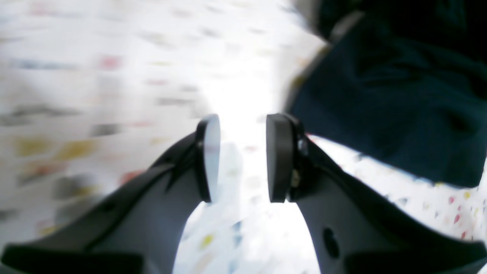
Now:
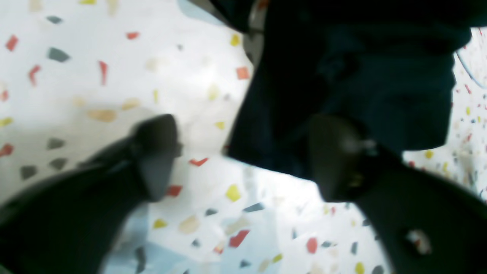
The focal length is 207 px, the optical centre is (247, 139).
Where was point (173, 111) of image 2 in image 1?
[283, 80]
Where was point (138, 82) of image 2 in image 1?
[266, 51]
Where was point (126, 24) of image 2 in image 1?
[268, 11]
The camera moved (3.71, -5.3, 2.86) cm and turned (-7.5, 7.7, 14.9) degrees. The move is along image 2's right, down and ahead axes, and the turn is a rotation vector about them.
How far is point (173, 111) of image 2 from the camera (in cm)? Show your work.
In image 1: (283, 80)
Lens distortion: small
With the camera's turn undone = (283, 80) rotated by (7.5, -7.7, -14.9) degrees = (236, 46)
Parallax in y = 46 - 111 = -65 px
Pixels from centre = 46 - 139 = -93 px
Depth = (focal length · move down - pixels from centre · move ahead) / parallax = (207 · (-5.3) - (-93) · 2.86) / (-65) = (-1097.1 - (-265.98)) / (-65) = -831.12 / (-65) = 12.8 cm
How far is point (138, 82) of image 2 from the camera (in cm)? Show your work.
In image 1: (266, 51)
Lens distortion: small
With the camera's turn undone = (266, 51) rotated by (7.5, -7.7, -14.9) degrees = (210, 18)
Parallax in x = 210 - 138 = 72 px
Pixels from centre = 210 - 247 = -37 px
Depth = (focal length · move right - pixels from centre · move ahead) / parallax = (207 · 3.71 - (-37) · 2.86) / 72 = (767.97 - (-105.82)) / 72 = 873.79 / 72 = 12.1 cm
